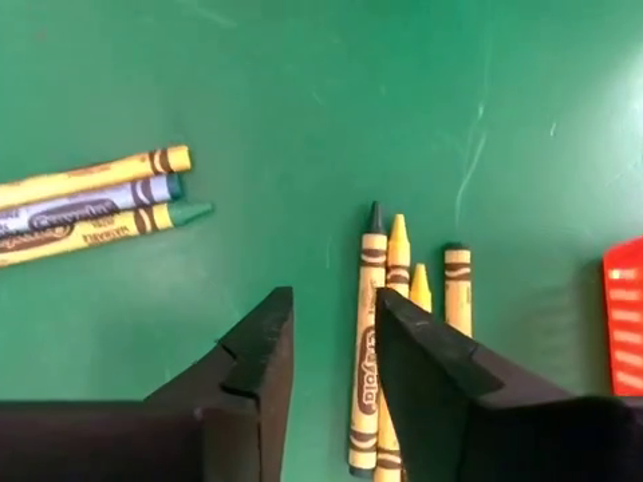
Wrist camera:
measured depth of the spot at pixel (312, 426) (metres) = 0.149
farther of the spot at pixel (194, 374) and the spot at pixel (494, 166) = spot at pixel (494, 166)
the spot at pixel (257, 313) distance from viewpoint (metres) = 0.089
